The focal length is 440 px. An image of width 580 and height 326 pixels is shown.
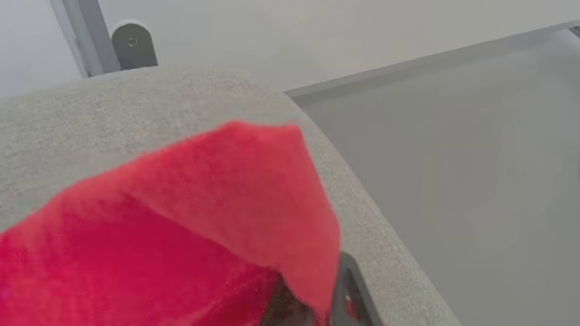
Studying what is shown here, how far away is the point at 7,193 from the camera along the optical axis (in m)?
0.250

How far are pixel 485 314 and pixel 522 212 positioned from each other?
0.569 ft

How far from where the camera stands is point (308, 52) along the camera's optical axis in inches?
24.33

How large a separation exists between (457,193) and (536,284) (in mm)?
162

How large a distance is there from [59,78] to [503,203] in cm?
58.6

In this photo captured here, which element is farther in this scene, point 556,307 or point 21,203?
point 556,307

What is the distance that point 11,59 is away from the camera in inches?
16.53

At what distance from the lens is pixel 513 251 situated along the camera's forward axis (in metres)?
0.568

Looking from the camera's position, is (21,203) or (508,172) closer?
(21,203)

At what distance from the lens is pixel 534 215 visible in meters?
0.604

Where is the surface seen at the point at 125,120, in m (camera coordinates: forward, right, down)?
(0.295, -0.108, -0.027)

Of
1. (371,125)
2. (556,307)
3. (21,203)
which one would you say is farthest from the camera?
(371,125)

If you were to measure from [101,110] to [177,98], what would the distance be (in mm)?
50

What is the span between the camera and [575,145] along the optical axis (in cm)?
68.6

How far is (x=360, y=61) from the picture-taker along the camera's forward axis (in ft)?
2.229

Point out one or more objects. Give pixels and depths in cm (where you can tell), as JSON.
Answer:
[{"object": "shirt", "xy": [104, 295]}, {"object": "floor", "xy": [501, 181], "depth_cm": 63.9}]

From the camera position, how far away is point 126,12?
46.3 centimetres

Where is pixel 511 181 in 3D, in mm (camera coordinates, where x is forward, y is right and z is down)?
(639, 335, 28)
